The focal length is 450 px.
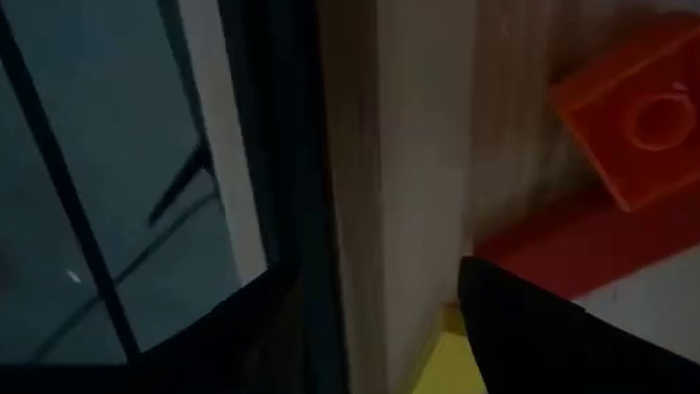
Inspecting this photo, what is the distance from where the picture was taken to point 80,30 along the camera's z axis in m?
1.049

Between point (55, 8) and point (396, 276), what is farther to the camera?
point (55, 8)

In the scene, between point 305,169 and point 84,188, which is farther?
point 84,188

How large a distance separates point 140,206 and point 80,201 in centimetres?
20.9

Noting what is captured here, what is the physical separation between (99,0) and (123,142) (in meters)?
0.348

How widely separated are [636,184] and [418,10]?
0.069 meters

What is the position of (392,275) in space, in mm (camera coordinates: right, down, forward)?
(15, 28, 160)

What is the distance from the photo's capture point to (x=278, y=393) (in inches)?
3.00

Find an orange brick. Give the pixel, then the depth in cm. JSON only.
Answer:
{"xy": [658, 113], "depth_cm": 9.7}

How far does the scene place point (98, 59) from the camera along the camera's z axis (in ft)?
3.519

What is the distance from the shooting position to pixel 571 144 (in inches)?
4.92

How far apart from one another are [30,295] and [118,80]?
1.019 metres

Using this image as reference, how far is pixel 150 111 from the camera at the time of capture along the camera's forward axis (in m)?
1.100

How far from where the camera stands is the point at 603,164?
0.343ft

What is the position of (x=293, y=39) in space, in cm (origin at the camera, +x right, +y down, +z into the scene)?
(-1.4, -4.0, 11.4)

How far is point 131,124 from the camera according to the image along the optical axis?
1.136 metres

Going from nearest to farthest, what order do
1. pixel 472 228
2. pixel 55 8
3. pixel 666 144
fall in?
pixel 666 144
pixel 472 228
pixel 55 8

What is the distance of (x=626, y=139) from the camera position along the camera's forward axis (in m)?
0.101
